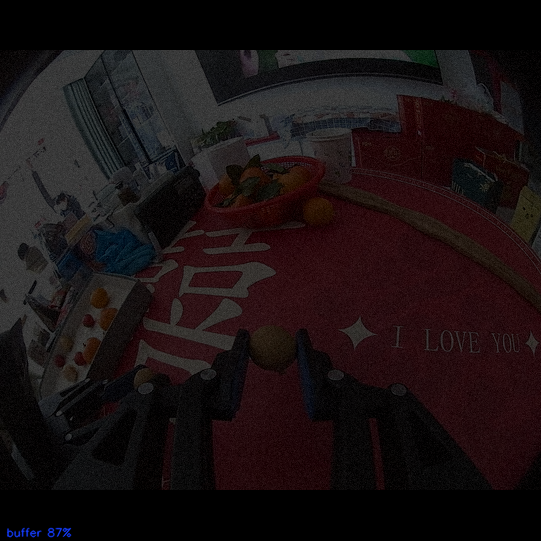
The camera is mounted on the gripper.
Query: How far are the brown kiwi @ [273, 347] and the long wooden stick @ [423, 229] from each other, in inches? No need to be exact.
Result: approximately 8 in
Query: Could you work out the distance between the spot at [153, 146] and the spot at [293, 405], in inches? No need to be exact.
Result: approximately 97 in
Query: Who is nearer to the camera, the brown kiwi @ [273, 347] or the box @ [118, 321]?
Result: the brown kiwi
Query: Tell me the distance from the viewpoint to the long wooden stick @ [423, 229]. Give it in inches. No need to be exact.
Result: approximately 7 in
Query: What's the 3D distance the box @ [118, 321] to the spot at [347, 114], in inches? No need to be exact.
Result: approximately 60 in
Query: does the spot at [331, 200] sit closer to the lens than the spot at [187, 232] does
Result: yep
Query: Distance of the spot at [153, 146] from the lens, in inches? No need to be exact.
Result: approximately 63 in
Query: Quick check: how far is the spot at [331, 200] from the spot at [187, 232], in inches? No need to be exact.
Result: approximately 9 in
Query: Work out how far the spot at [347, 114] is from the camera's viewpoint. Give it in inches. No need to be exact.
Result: approximately 38 in
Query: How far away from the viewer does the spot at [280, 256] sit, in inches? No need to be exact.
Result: approximately 9 in
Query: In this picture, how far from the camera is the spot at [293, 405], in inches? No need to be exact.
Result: approximately 5 in
